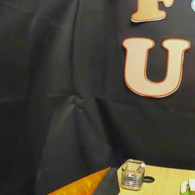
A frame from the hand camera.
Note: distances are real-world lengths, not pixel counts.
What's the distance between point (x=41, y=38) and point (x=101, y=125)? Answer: roughly 57.0cm
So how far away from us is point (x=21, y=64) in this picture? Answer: roughly 70.4cm
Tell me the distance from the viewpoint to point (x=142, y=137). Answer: roughly 89.6cm
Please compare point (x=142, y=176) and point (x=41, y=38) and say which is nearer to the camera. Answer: point (x=142, y=176)
